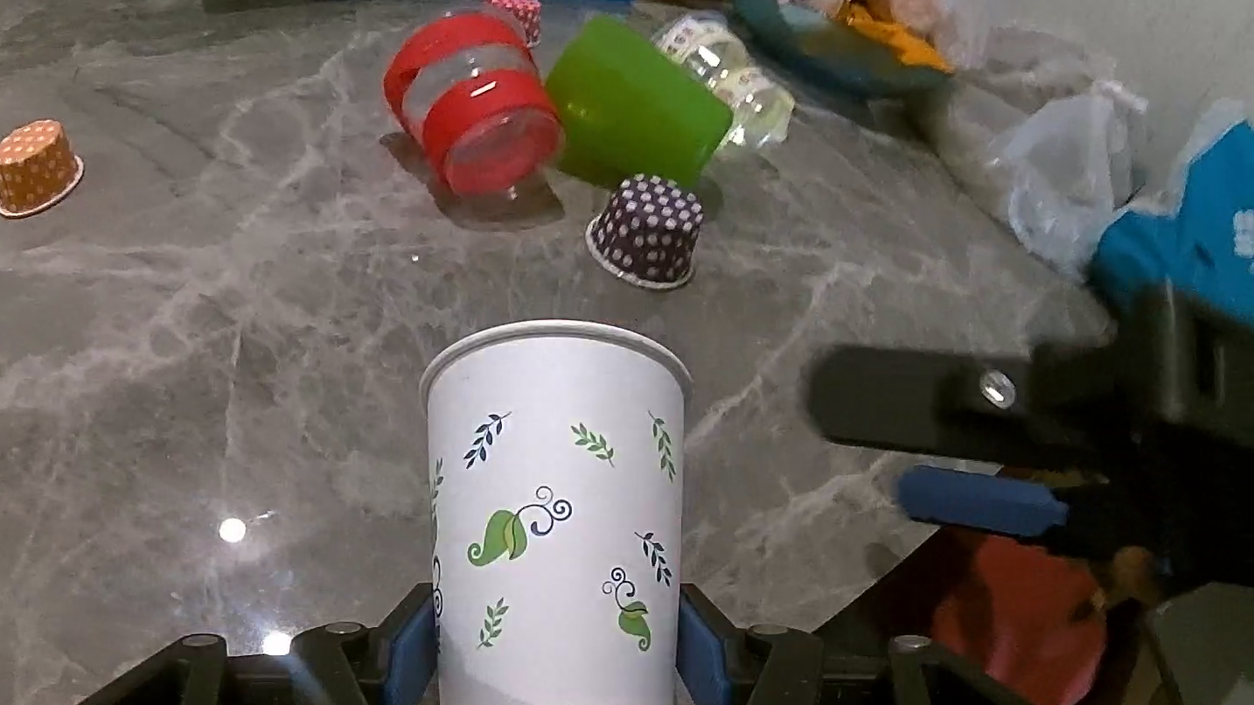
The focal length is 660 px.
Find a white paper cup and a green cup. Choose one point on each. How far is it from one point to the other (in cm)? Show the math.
White paper cup: at (556, 423), depth ~ 12.9 cm
Green cup: at (630, 108), depth ~ 26.5 cm
Difference across the image ~ 15.2 cm
Depth difference = 26.5 - 12.9 = 13.6 cm
Distance = sqrt(difference across the image**2 + depth difference**2) = sqrt(15.2**2 + 13.6**2) = 20.4 cm
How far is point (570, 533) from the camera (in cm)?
12.3
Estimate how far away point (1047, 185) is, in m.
0.415
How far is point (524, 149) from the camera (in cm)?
24.9
